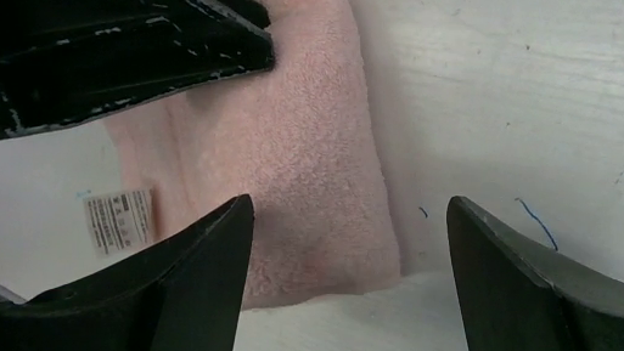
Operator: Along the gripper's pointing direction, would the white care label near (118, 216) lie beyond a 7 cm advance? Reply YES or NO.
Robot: NO.
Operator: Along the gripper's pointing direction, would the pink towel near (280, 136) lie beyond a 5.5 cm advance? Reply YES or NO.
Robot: NO.
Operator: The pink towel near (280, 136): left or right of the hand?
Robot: Left.
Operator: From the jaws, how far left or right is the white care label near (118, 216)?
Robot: 11.2 cm left.
